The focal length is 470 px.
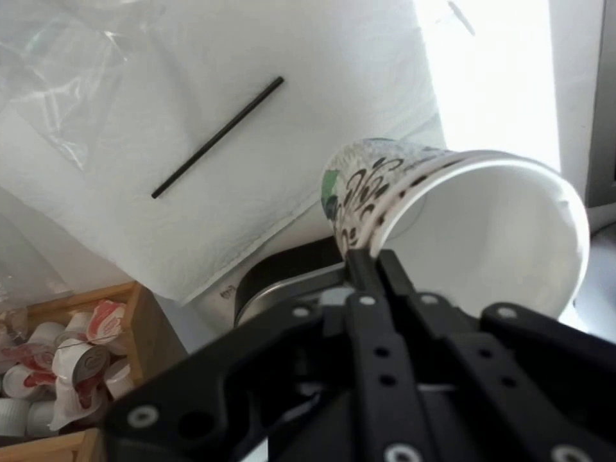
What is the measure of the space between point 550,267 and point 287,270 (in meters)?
0.183

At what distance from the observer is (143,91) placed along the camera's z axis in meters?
0.282

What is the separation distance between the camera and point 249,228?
34.5 centimetres

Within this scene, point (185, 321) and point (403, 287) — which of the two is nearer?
point (403, 287)

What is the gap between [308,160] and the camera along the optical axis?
0.318 metres

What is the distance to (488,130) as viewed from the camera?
31.8 centimetres

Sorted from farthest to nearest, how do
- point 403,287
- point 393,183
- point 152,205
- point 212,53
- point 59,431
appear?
point 59,431, point 152,205, point 212,53, point 393,183, point 403,287

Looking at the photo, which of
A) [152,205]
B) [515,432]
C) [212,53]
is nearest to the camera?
[515,432]

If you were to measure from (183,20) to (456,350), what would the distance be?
9.39 inches

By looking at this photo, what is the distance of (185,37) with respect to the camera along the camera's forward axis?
10.52 inches

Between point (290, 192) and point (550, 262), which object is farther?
point (290, 192)

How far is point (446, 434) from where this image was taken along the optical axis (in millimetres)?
85

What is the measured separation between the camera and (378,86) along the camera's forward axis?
0.963 feet

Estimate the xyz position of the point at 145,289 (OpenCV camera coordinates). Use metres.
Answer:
(-0.129, 0.047, 0.367)

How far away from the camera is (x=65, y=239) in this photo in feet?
1.113

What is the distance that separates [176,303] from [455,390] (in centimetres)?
32.0

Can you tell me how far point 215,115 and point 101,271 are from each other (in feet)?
0.524

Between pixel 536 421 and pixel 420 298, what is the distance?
0.054 m

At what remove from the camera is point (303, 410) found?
0.119 meters

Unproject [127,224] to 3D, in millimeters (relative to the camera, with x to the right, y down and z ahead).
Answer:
(-131, -5, 335)

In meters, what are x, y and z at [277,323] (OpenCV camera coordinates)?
(-0.007, 0.022, 0.114)

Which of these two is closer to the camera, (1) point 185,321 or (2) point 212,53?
(2) point 212,53

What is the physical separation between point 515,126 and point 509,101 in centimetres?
2.0
